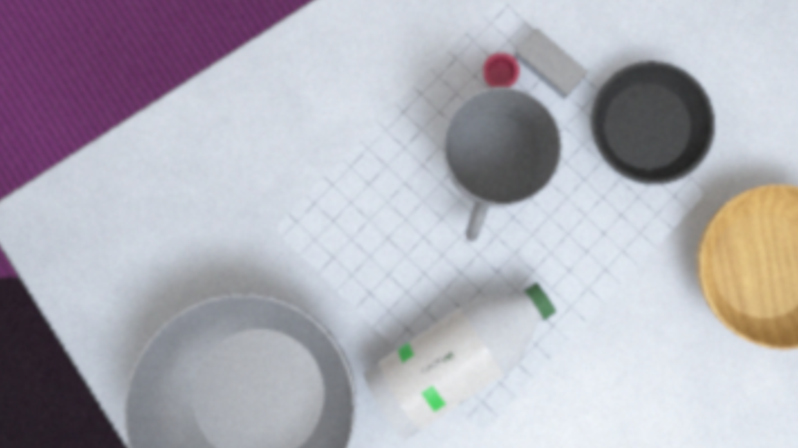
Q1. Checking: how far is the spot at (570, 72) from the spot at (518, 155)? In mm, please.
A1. Approximately 83mm

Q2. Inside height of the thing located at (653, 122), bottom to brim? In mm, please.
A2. Approximately 19mm

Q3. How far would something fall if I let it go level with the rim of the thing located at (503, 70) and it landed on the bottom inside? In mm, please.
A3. Approximately 14mm

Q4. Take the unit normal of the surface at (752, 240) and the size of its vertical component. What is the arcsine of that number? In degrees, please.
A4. Approximately 90°

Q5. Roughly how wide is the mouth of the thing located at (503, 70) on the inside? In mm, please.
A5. Approximately 24mm

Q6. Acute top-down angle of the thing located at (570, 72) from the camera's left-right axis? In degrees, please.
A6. Approximately 41°

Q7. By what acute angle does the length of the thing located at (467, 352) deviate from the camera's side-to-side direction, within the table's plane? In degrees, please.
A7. Approximately 33°

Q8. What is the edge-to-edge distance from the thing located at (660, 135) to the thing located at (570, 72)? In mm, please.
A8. Approximately 16mm

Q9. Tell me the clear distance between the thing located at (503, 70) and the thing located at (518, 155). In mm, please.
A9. Approximately 18mm

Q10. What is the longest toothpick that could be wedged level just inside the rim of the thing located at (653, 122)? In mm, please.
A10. Approximately 98mm

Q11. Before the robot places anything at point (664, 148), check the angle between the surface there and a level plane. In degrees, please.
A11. Approximately 1°

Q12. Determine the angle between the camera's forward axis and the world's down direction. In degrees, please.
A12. Approximately 3°

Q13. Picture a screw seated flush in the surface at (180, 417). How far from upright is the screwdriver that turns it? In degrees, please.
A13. Approximately 43°

